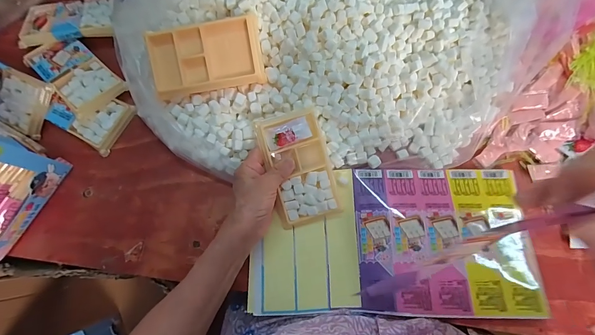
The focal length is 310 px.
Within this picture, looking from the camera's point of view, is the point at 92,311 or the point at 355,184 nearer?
the point at 355,184

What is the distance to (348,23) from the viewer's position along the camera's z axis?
400 mm

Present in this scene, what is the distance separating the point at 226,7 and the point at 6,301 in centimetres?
68.6

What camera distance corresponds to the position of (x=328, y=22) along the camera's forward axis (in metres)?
0.389

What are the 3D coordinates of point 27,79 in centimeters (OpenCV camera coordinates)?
(-35.3, -11.5, 40.0)

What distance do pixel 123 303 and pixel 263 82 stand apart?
65.4cm

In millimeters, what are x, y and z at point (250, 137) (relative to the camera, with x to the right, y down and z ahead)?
(-60, -38, 389)

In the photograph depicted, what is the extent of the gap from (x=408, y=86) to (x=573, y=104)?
21.2 cm

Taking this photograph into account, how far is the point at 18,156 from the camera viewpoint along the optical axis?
1.082 feet

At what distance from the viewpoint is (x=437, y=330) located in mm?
338

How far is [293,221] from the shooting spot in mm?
384

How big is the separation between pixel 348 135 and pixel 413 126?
91mm

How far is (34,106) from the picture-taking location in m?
0.402

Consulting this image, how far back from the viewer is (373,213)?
38.1 cm

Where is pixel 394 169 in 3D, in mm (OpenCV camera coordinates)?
(127, 3, 402)

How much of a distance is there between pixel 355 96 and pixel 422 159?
4.86 inches

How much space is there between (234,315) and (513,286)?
34.6 centimetres

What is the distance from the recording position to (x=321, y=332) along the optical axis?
0.953 ft

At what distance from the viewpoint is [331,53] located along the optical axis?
0.387 m

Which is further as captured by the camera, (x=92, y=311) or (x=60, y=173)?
(x=92, y=311)
